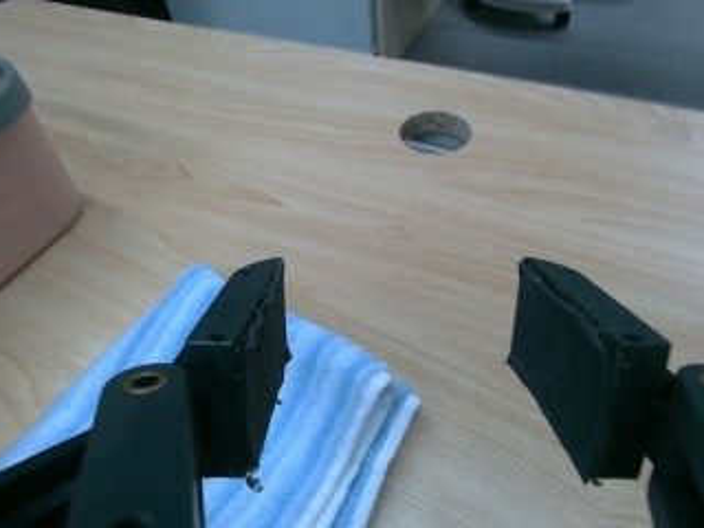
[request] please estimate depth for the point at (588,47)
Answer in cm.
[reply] Somewhere near 149.9 centimetres.
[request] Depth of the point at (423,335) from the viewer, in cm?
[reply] Approximately 22.9 centimetres.
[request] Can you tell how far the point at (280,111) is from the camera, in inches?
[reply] Depth: 14.3 inches.
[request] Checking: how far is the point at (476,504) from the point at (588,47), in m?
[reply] roughly 1.688 metres
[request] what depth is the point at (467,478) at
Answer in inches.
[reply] The depth is 7.3 inches.
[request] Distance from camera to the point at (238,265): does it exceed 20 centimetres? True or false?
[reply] true
